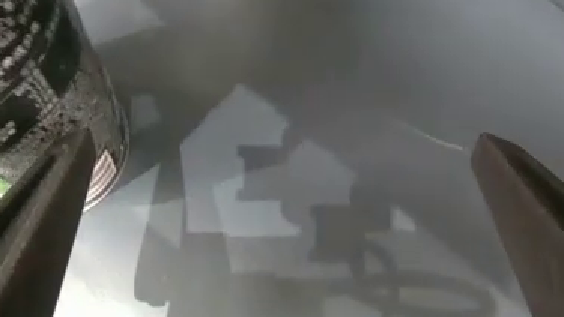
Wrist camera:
From where this photo was taken, how far away is point (133, 2)?
Close to 249 mm.
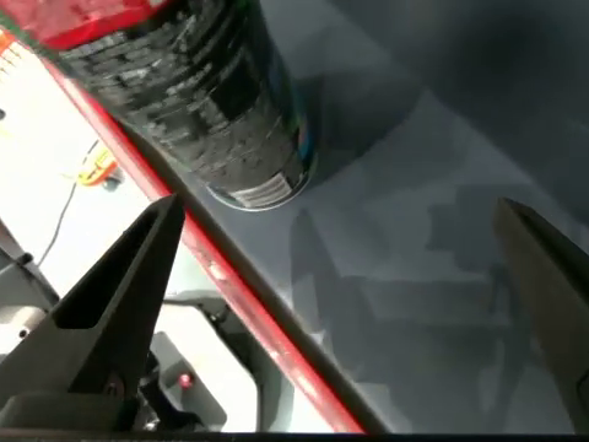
From where this photo was taken, how far away is point (458, 357)?
Close to 199 mm.
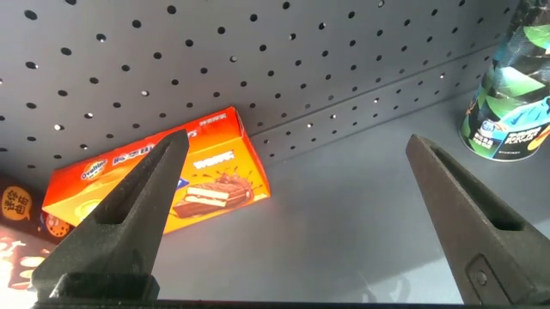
From where this photo was taken, how far away is point (294, 199)?
Close to 291 mm.
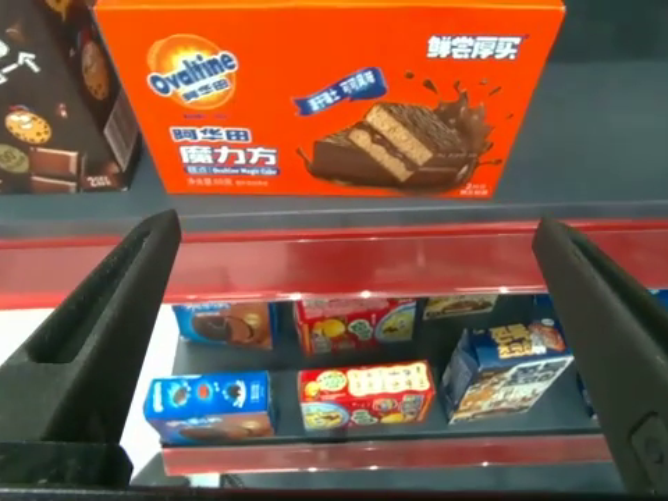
From where this photo was taken, how far away is point (171, 52)?
Close to 175 mm.
